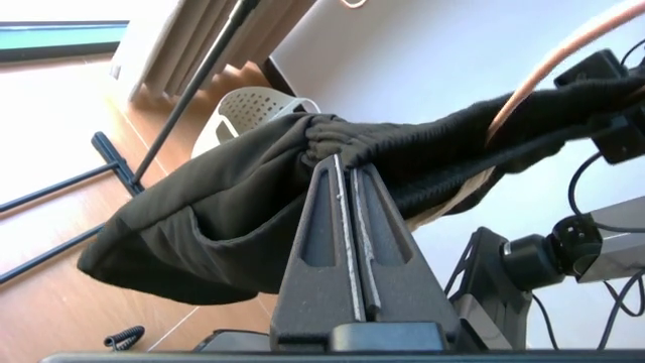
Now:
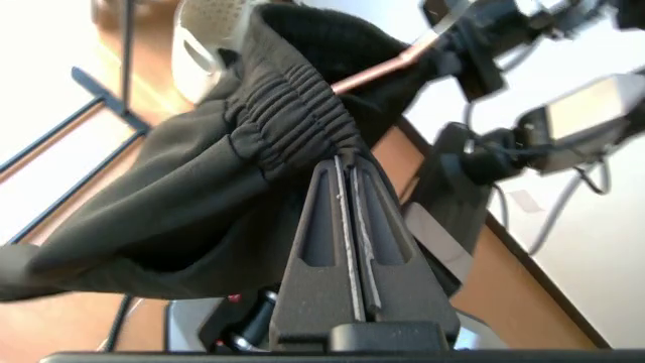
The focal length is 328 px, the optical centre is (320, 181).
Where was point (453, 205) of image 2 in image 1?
[498, 305]
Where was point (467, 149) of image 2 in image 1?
[505, 250]
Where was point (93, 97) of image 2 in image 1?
[106, 163]
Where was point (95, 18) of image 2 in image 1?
[132, 98]
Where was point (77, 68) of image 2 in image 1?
[100, 134]
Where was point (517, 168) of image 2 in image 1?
[558, 274]
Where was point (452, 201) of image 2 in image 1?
[497, 300]
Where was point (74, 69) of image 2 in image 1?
[96, 134]
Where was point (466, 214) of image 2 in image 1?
[510, 317]
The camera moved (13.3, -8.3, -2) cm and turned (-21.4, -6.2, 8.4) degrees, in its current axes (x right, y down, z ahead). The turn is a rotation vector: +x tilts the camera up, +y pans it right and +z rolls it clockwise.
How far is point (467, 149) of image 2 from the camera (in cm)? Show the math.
Match in image 1: (505, 250)
Lens distortion: small
With the camera's turn undone = (505, 250) rotated by (21.4, 6.2, -8.4) degrees = (556, 94)
Disparity in x = 556 - 467 = 89 px
Pixels from centre = 556 - 320 = 236 px
Depth = (focal length * move right - pixels from centre * move ahead) / disparity = (328 * 13.3 - 236 * (-2)) / 89 = (4362.4 - (-472)) / 89 = 4834.4 / 89 = 54.3 cm
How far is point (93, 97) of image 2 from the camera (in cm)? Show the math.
Match in image 1: (106, 163)
Lens distortion: small
With the camera's turn undone = (106, 163) rotated by (21.4, 6.2, -8.4) degrees = (131, 68)
Disparity in x = 131 - 93 = 38 px
Pixels from centre = 131 - 320 = -189 px
Depth = (focal length * move right - pixels from centre * move ahead) / disparity = (328 * 13.3 - (-189) * (-2)) / 38 = (4362.4 - 378) / 38 = 3984.4 / 38 = 104.9 cm
